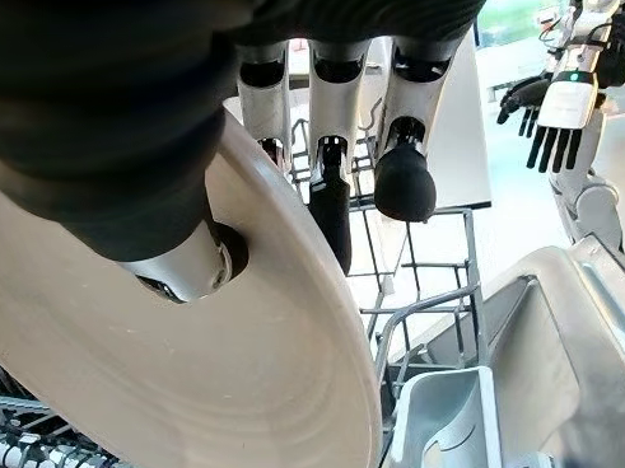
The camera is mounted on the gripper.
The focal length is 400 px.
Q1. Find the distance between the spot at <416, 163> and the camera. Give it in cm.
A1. 13.3 centimeters.

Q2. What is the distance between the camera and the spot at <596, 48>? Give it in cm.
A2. About 82.1 centimeters from the camera.

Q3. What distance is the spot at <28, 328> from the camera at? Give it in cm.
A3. Roughly 18.9 centimeters from the viewpoint.

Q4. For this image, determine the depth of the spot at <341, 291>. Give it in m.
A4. I'd estimate 0.089 meters.

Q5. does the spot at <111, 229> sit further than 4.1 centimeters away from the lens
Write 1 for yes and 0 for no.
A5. 1

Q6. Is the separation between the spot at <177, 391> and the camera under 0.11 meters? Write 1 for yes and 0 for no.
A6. 0

